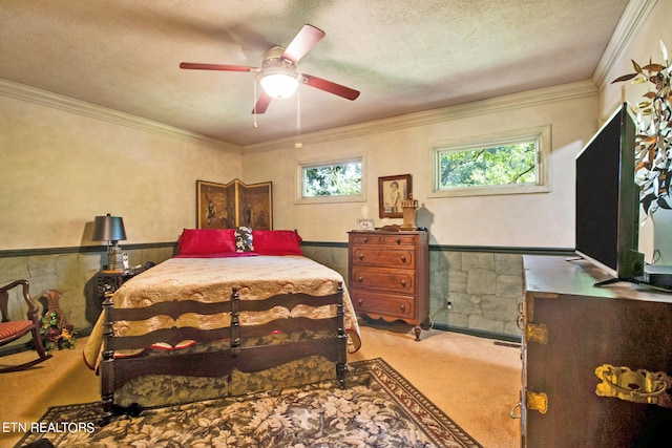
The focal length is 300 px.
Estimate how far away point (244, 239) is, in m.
4.254
